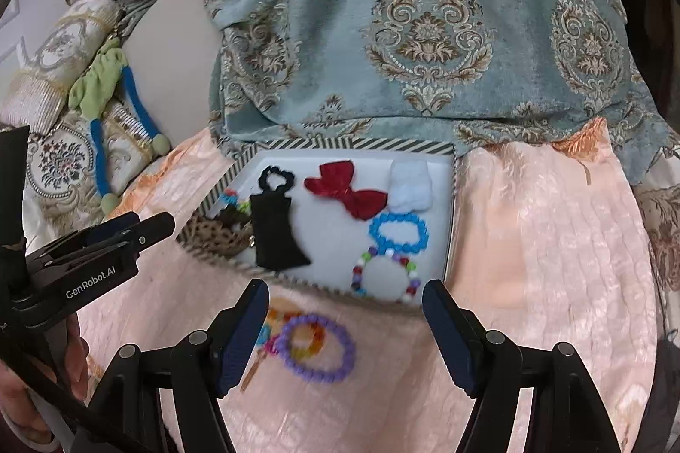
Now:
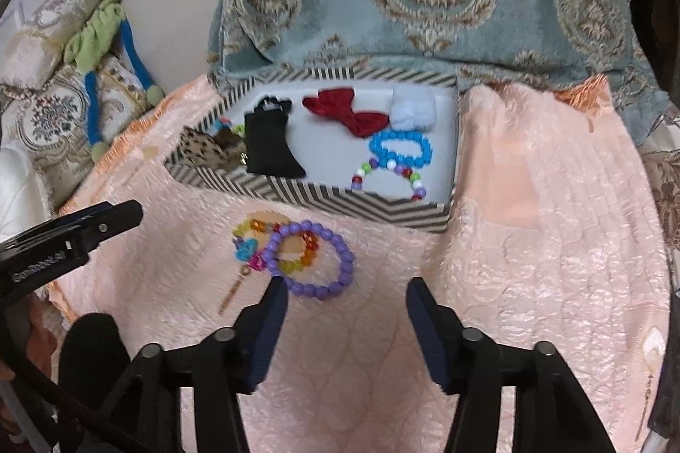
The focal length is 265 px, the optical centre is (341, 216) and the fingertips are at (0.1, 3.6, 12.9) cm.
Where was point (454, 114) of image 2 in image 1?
[450, 189]
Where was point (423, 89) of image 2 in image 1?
[420, 167]
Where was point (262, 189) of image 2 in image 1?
[271, 280]
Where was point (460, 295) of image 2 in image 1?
[443, 385]
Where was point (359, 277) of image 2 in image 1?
[359, 365]
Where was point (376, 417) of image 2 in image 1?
out of view
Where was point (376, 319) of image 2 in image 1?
[373, 401]
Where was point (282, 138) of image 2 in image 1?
[286, 220]
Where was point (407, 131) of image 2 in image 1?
[405, 213]
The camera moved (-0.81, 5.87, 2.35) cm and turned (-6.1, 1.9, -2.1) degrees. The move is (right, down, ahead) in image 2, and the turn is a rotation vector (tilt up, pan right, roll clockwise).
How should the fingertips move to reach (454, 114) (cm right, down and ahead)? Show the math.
In image 1: (450, 189)
Lens distortion: too large to triangulate
Depth by eye ≈ 27.9 cm
Right of the camera ≈ 13.4 cm
Down from the camera ≈ -12.2 cm
Offset = (right, down, depth) − fingertips = (13.4, -12.2, 27.9) − (0.1, 3.6, 12.9) = (13.3, -15.8, 15.0) cm
Would closing now pinch that exact spot? no
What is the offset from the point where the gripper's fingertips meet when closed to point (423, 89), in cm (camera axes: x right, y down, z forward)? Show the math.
In image 1: (420, 167)
Lens distortion: too large to triangulate
Depth by eye ≈ 26.5 cm
Right of the camera ≈ 9.3 cm
Down from the camera ≈ -14.3 cm
Offset = (right, down, depth) − fingertips = (9.3, -14.3, 26.5) − (0.1, 3.6, 12.9) = (9.2, -17.9, 13.6) cm
Would closing now pinch that exact spot? no
